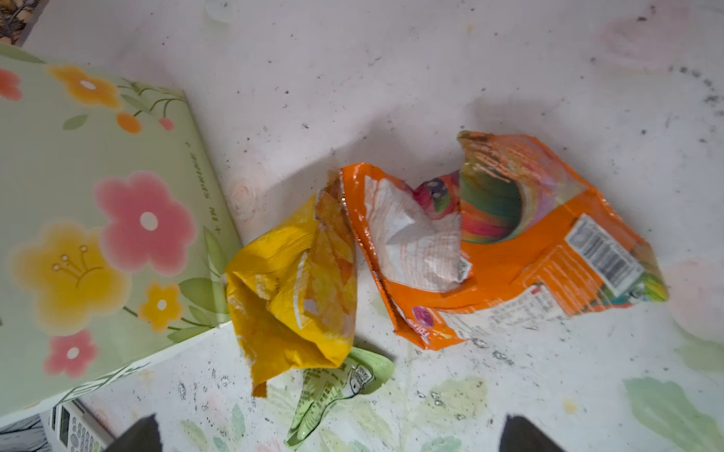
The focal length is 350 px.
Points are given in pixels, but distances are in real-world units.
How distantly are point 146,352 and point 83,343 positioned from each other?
0.124 ft

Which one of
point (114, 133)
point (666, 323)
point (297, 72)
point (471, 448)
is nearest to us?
point (666, 323)

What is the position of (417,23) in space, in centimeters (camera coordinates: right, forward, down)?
(3.4, 23.6, -12.3)

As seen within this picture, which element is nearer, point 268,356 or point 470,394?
point 268,356

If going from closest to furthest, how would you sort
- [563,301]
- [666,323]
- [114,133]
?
1. [563,301]
2. [666,323]
3. [114,133]

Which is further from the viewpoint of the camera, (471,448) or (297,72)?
(297,72)

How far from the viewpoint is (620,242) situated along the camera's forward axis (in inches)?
6.99

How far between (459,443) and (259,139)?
26.7cm

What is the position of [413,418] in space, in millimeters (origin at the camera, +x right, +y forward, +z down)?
(37, 259, 134)

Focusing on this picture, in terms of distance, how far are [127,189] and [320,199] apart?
0.411ft

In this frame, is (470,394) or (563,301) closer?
(563,301)

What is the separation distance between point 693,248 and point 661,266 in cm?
1.5

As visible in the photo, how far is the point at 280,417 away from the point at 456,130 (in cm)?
27.1

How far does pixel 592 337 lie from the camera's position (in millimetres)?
214

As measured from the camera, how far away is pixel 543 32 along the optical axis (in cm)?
21.1

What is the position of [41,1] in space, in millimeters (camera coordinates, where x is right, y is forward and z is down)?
(-406, 413, -266)

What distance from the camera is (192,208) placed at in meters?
0.252

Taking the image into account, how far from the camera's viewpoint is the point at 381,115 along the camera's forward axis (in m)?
0.250

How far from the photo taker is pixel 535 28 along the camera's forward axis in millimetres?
212

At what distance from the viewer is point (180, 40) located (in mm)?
316

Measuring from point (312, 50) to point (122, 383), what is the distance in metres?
0.426

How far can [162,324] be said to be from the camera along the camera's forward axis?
211 millimetres

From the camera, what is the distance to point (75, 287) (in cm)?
17.0
